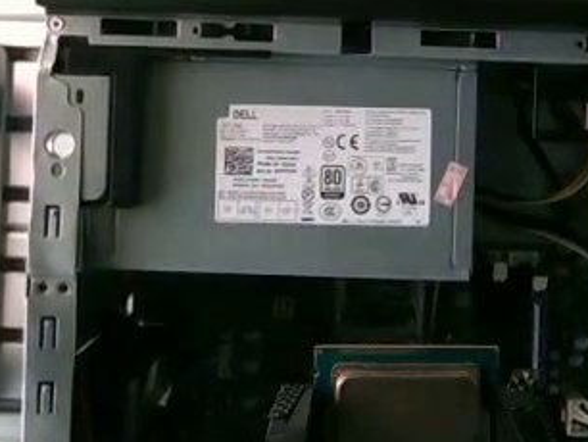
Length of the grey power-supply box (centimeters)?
approx. 11.8 centimetres
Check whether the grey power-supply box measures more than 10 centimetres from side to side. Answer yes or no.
no
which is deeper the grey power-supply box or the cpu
the grey power-supply box
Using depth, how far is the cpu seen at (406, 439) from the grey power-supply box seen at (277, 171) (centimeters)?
approx. 13.8 centimetres
